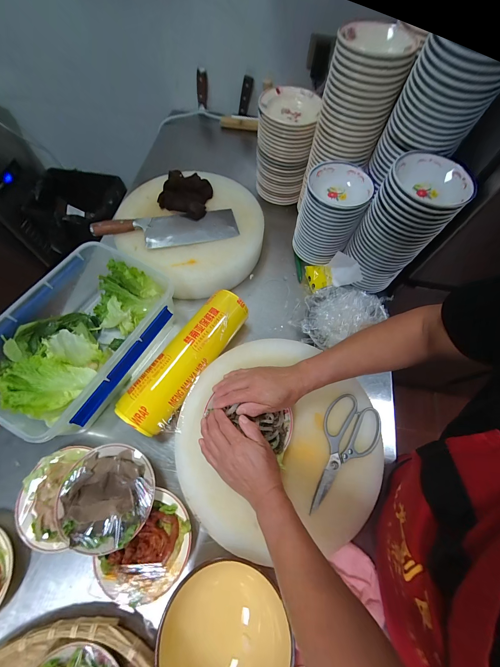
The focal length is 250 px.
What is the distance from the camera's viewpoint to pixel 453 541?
0.619ft

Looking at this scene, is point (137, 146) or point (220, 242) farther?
point (137, 146)

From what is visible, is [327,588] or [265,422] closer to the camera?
[327,588]

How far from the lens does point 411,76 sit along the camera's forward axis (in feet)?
1.484

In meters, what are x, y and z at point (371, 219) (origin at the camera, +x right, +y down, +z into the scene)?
(0.235, -0.221, 0.490)

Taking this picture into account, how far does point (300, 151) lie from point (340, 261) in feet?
0.921

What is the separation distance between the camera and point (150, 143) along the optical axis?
0.992 m

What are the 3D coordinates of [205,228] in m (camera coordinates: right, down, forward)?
(-0.103, -0.244, 0.594)

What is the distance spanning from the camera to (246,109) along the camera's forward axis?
79.3 centimetres

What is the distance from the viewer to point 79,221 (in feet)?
3.404

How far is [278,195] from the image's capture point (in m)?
0.714

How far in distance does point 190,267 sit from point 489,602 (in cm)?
58.3

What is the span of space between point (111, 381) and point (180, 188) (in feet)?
1.490

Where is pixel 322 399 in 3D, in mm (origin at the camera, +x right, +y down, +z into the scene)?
(134, 121, 465)

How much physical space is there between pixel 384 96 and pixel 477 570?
644 mm

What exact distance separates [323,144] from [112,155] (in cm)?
102.6

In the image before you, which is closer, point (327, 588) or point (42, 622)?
point (327, 588)

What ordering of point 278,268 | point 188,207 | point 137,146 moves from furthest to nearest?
point 137,146, point 278,268, point 188,207

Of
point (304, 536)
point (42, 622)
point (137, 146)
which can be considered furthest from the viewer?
point (137, 146)

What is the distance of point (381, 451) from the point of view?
427 mm

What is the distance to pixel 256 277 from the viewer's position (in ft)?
2.155

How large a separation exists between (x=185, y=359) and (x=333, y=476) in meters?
0.321

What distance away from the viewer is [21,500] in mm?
416
